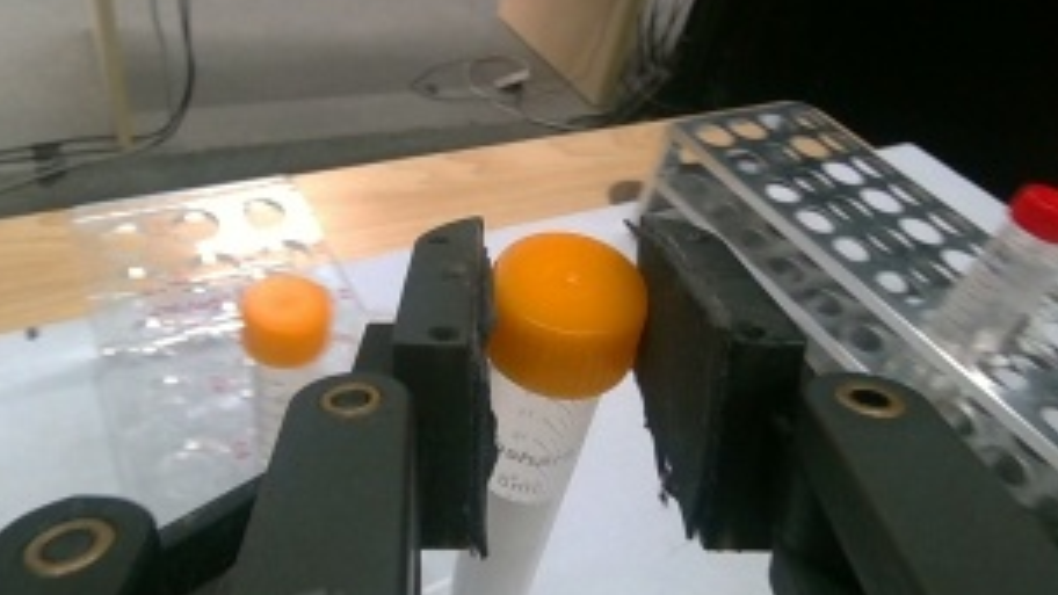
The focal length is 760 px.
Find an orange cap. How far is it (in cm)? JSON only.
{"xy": [287, 300], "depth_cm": 17.3}
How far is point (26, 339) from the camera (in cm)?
30.0
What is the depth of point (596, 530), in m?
0.281
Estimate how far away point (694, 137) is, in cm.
37.3
